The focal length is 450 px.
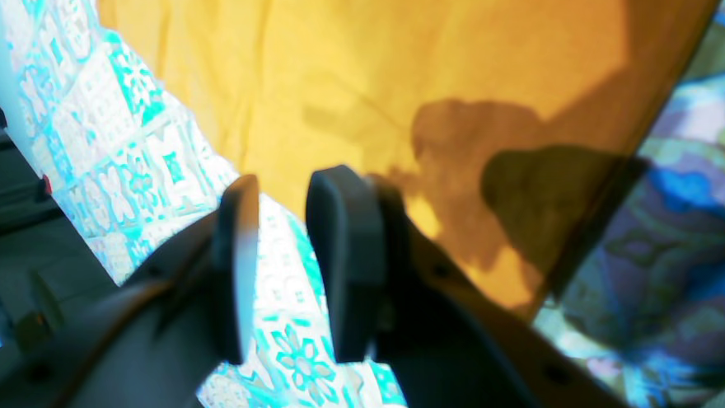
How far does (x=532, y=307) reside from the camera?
0.623 ft

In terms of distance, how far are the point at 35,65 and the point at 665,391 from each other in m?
0.718

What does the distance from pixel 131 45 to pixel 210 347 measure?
1.126ft

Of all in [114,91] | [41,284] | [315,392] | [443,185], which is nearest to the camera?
[443,185]

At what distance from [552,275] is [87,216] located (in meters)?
0.639

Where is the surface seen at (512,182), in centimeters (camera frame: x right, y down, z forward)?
(5.6, -0.8, 17.8)

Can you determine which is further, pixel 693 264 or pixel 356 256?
pixel 693 264

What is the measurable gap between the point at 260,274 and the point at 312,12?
7.74 inches

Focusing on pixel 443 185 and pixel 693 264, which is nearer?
pixel 693 264

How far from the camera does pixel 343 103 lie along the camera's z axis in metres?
0.223

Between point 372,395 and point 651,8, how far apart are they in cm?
24.6

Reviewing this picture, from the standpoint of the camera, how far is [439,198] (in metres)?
0.202

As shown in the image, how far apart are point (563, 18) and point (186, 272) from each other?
0.450 feet

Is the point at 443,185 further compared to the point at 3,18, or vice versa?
the point at 3,18

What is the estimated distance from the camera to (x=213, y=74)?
28.8 centimetres

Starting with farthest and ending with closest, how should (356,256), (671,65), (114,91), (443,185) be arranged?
(114,91) → (443,185) → (671,65) → (356,256)

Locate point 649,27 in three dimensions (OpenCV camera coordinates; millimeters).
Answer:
(79, -49, 138)

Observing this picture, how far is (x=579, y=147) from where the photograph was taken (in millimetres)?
158

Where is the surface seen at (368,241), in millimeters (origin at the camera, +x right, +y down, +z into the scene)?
(1, 7, 87)

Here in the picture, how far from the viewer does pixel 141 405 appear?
0.069 meters

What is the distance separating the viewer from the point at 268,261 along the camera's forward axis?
325 millimetres

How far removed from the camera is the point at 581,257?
6.70 inches

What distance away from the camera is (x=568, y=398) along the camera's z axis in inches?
2.36
